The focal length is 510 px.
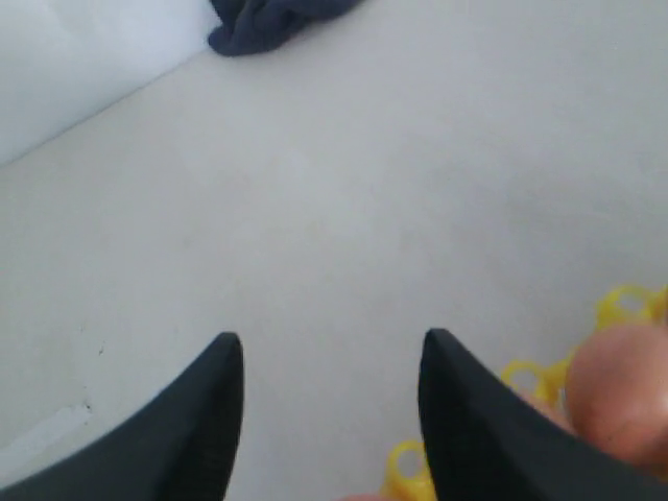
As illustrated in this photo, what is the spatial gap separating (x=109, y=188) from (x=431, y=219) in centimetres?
30.3

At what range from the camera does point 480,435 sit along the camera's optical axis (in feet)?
0.27

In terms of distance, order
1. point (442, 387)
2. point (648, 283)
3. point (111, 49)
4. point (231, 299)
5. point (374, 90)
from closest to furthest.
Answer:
point (442, 387)
point (648, 283)
point (231, 299)
point (374, 90)
point (111, 49)

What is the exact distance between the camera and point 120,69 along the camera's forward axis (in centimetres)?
57.1

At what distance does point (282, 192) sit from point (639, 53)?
0.915 ft

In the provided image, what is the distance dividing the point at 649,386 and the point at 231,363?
0.12m

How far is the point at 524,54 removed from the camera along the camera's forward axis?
42.0 centimetres

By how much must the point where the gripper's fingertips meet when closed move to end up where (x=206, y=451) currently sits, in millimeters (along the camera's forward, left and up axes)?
(-29, 22, -7)

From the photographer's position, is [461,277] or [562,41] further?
[562,41]

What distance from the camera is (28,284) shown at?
0.40 metres

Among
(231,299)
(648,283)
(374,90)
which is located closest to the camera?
(648,283)

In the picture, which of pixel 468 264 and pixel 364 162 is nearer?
pixel 468 264

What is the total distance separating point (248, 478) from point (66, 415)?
12.5 cm

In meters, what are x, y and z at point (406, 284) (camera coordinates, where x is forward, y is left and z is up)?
(0.292, -0.042, -0.031)

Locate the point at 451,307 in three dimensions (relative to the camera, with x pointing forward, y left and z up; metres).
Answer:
(0.273, -0.063, -0.041)

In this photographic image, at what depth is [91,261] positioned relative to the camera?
1.298 ft

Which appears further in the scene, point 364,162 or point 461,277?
point 364,162

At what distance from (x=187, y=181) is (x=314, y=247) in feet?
0.53

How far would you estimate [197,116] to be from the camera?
0.52 m

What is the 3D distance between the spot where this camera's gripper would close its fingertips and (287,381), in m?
0.16

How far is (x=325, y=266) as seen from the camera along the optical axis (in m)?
0.32

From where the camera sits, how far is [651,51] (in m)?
0.37

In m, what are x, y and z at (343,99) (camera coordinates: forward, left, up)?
(0.457, -0.010, 0.115)

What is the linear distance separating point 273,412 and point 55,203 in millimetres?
333

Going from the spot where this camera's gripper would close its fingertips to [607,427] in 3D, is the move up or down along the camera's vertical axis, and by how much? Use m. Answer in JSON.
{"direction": "down", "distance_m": 0.027}

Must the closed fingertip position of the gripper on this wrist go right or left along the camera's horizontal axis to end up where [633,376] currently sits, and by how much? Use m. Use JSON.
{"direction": "right", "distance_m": 0.089}

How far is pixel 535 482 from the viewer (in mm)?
64
